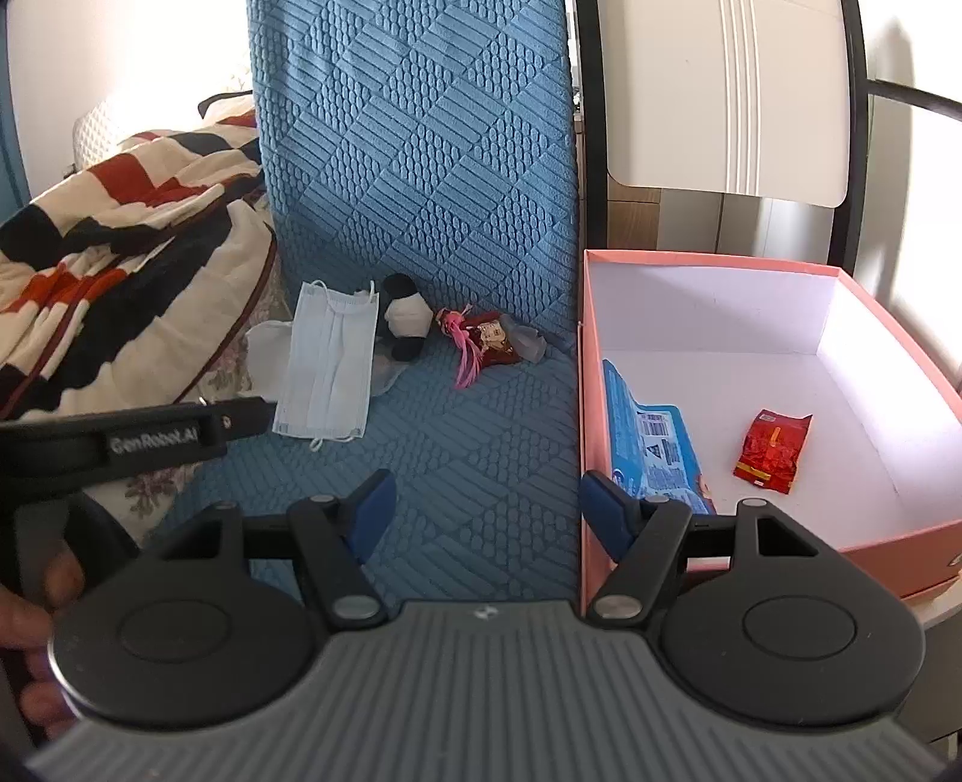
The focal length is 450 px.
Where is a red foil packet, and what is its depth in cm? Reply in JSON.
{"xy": [776, 438], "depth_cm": 32.6}
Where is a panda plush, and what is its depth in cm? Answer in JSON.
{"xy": [406, 316], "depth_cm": 48.6}
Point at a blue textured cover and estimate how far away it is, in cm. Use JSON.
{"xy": [419, 134], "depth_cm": 40.5}
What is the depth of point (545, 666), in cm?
4.5
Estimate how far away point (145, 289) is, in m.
0.344
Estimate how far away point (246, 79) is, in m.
0.994
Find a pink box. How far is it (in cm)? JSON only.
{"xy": [723, 337], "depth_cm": 44.7}
